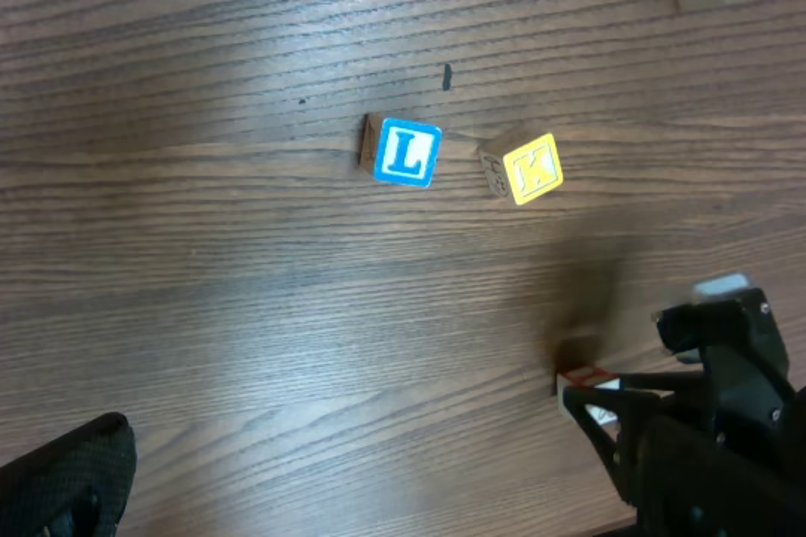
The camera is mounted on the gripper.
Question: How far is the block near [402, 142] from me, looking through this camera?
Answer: The camera is 23.2 centimetres from the block near [402, 142].

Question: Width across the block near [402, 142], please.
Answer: 3.7 centimetres, roughly.

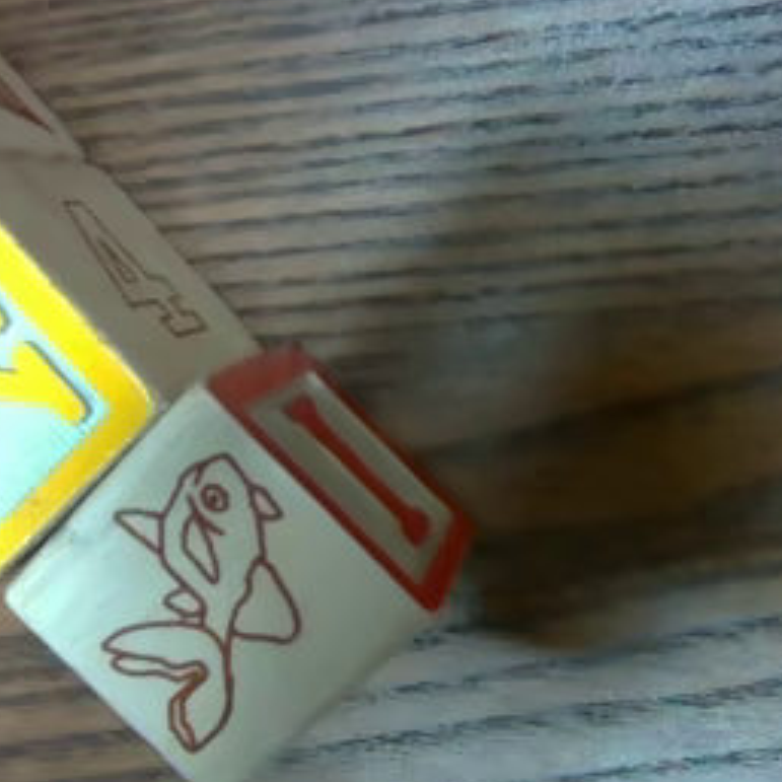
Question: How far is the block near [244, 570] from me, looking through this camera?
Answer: The camera is 8.9 centimetres from the block near [244, 570].

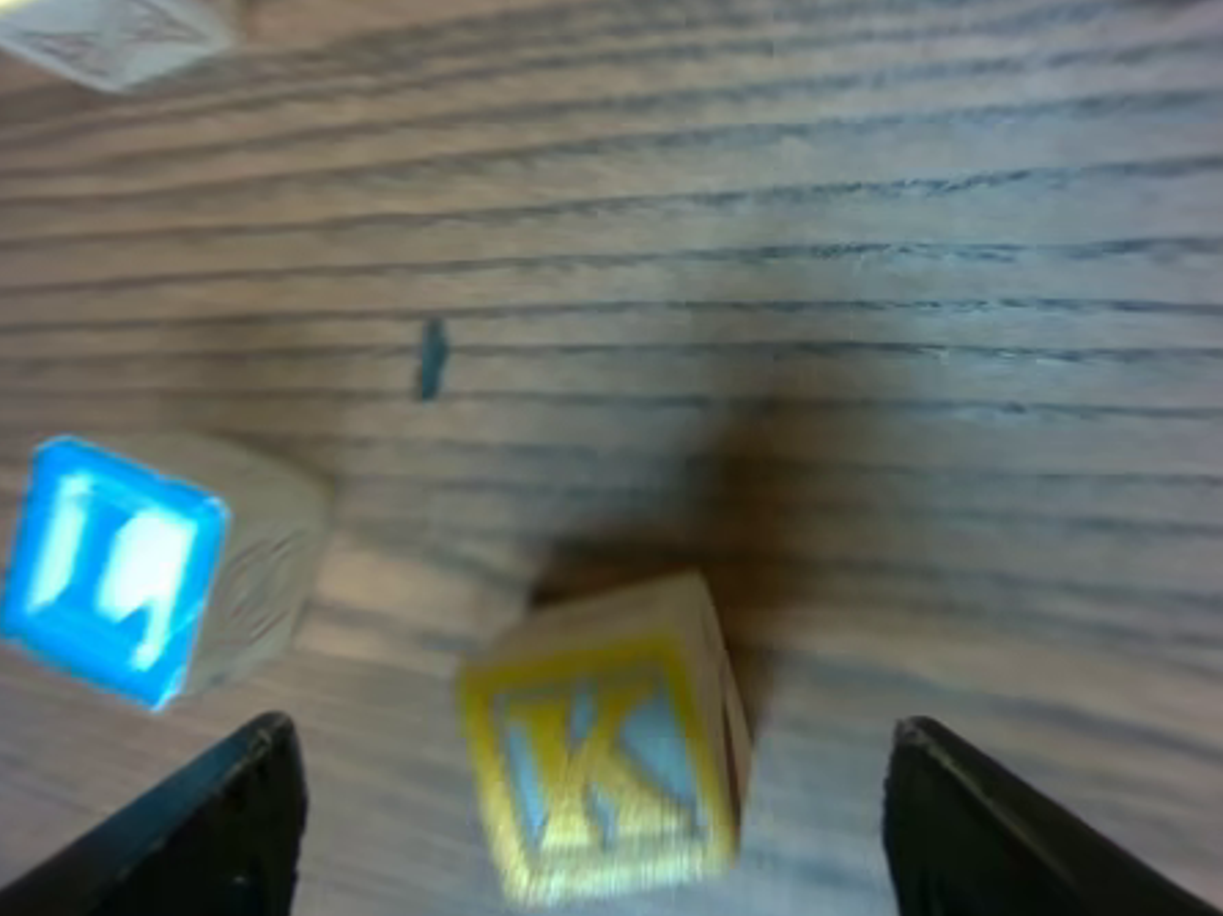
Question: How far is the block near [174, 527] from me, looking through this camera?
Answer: The camera is 11.9 centimetres from the block near [174, 527].

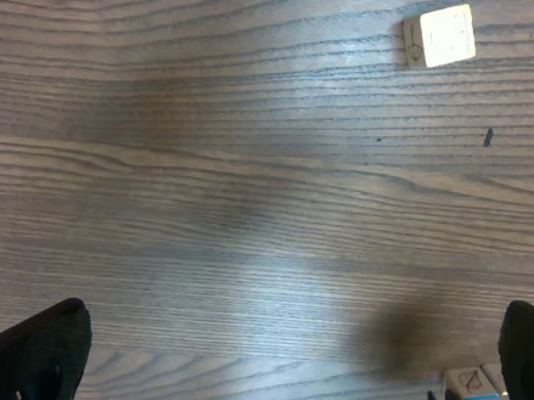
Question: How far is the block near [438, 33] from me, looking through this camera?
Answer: The camera is 22.4 centimetres from the block near [438, 33].

